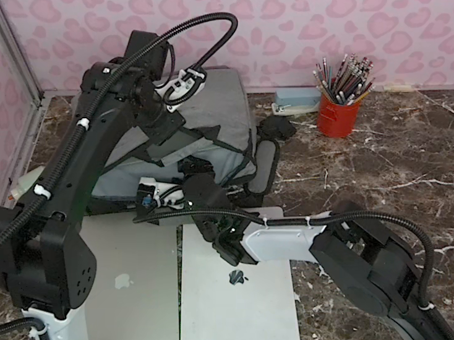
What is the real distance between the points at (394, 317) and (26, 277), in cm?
45.3
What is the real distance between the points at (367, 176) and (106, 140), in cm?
68.7
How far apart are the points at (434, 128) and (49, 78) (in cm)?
100.9
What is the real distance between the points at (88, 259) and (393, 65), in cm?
95.4
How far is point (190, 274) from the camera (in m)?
0.906
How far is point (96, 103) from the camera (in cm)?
58.1
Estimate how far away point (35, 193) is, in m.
0.492
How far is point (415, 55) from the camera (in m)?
1.191
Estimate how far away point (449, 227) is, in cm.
98.0
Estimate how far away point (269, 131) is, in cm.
113.1
